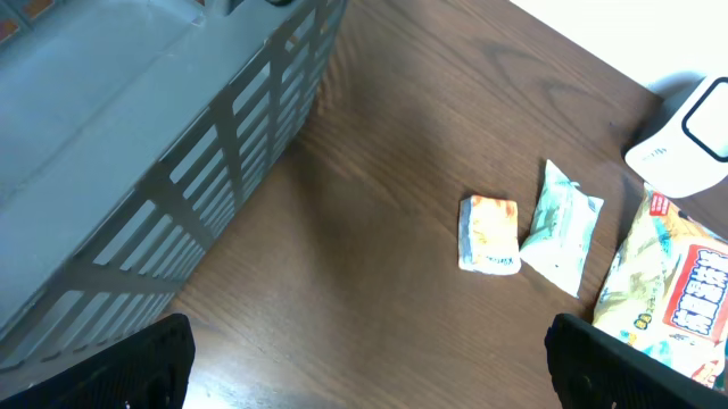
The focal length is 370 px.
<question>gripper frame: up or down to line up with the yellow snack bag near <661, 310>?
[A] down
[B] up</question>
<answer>[A]</answer>
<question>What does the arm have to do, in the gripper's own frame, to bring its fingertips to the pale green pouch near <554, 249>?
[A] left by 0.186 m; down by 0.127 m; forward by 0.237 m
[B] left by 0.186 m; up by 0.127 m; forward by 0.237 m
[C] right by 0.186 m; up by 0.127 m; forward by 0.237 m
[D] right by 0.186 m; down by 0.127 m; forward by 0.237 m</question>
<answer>[D]</answer>
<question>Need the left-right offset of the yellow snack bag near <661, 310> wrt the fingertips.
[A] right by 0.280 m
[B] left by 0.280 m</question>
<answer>[A]</answer>
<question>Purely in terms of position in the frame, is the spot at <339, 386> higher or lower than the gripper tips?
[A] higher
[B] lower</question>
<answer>[B]</answer>
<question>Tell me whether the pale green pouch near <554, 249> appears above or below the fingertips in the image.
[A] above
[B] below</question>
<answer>[A]</answer>
